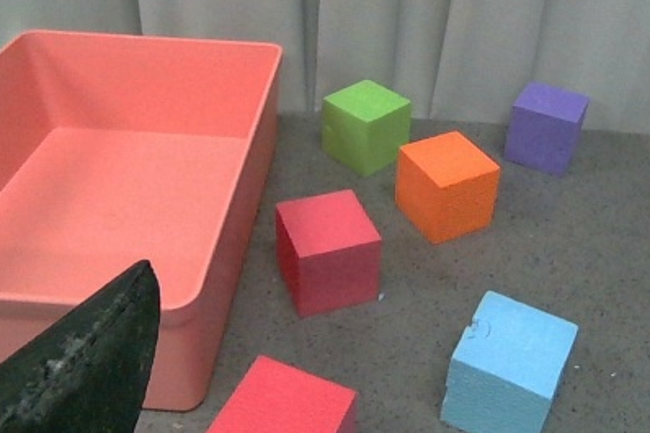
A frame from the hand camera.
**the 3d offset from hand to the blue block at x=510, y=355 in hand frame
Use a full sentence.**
The TCP reaches the blue block at x=510, y=355 after a tool-frame translation of 2.8 inches right, 8.2 inches down and 7.3 inches forward.

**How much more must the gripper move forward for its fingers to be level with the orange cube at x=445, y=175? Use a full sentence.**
The approach-axis offset between the TCP and the orange cube at x=445, y=175 is 14.4 inches.

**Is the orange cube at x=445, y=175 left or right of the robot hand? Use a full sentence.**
To grasp the orange cube at x=445, y=175, the jaws have to slide right.

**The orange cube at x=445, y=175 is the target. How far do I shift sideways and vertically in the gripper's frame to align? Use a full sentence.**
To line the gripper up with the orange cube at x=445, y=175 in its own frame, it should move 2.1 inches right and 7.7 inches down.

